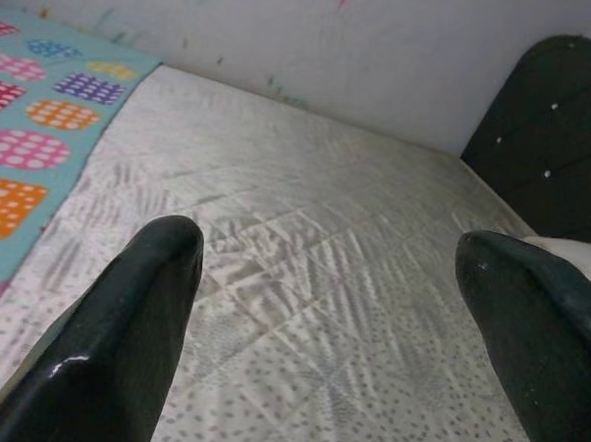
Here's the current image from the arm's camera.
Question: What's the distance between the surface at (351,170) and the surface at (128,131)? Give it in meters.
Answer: 0.561 meters

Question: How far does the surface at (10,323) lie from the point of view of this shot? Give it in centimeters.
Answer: 42.6 centimeters

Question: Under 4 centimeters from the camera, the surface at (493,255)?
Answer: no

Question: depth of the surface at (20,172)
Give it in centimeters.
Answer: 61.9 centimeters

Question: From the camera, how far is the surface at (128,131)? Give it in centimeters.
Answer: 83.1 centimeters

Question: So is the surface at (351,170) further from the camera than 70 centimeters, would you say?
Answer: yes

